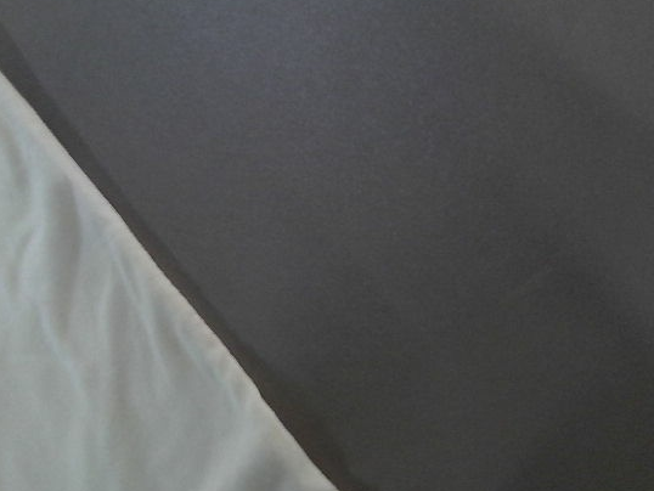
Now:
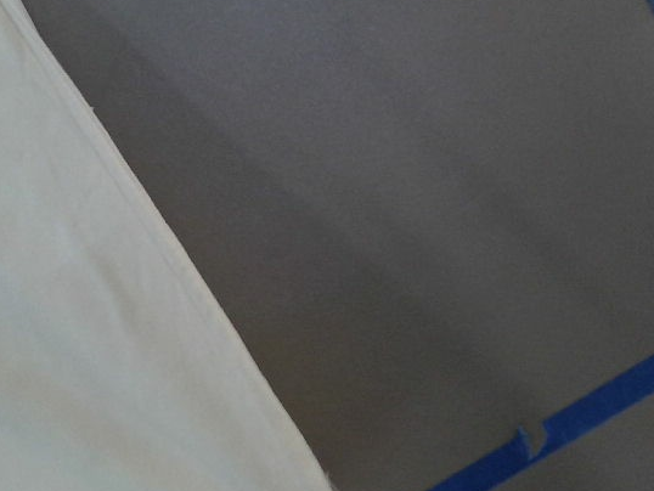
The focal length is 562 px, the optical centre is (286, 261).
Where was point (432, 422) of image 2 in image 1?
out of view
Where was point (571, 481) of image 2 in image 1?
out of view
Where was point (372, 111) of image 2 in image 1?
[380, 159]
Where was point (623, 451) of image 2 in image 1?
out of view
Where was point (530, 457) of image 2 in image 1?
out of view
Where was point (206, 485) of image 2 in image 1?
out of view
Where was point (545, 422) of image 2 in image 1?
out of view
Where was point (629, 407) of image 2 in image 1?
out of view
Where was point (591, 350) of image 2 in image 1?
out of view
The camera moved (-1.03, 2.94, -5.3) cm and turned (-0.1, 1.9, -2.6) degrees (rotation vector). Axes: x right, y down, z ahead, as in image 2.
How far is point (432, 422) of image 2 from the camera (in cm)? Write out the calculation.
Match in image 1: out of view, so can't triangulate
Estimated depth ≈ 20.0 cm
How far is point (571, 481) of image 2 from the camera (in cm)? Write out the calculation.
Match in image 1: out of view, so can't triangulate
Estimated depth ≈ 18.8 cm
